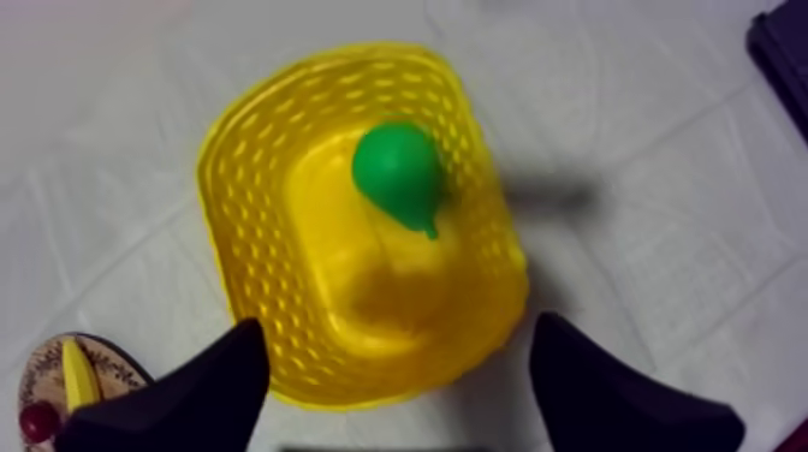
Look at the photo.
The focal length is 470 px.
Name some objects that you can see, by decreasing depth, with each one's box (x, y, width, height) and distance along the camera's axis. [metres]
- yellow plastic basket: [198, 43, 330, 367], 0.362 m
- yellow toy banana: [63, 338, 38, 76], 0.353 m
- green toy pear: [352, 121, 90, 118], 0.332 m

